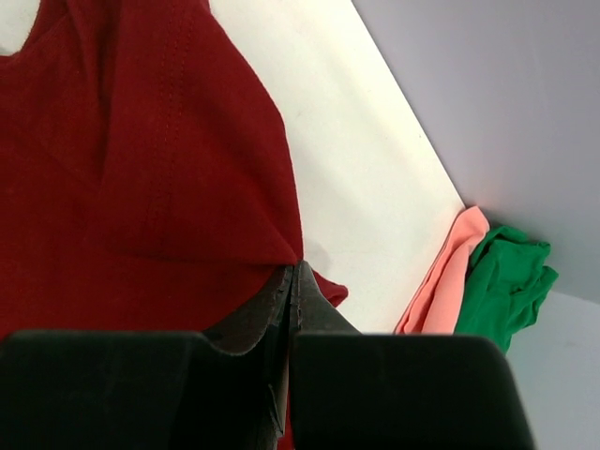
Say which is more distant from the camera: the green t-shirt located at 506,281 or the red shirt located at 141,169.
The green t-shirt

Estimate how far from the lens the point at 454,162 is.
Approx. 34.9 cm

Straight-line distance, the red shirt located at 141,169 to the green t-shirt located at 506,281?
Approx. 39.4 cm

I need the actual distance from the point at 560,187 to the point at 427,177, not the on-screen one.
Approx. 10.7 cm

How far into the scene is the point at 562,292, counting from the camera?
Approx. 49.5 cm

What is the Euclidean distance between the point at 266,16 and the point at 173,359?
Approx. 21.2 cm

